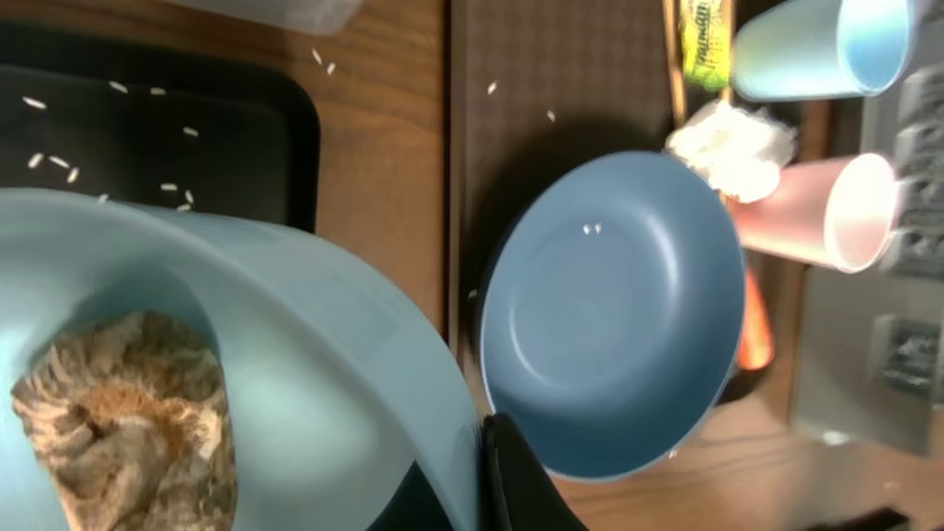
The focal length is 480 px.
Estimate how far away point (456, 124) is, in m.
0.28
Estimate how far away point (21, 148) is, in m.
0.20
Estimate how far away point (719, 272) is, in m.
0.33
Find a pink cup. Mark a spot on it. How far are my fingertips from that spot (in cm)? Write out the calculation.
Where the fingertips would meet: at (470, 435), depth ≈ 9.5 cm
Pink cup: at (820, 223), depth ≈ 29.9 cm
Ahead = object depth - fingertip depth = 29.9 - 9.5 = 20.4 cm
Right of the fingertips ≈ 21.8 cm
Down from the fingertips ≈ -6.0 cm
Distance = √(ahead² + right² + down²) = √(20.4² + 21.8² + (-6.0)²) = 30.5 cm
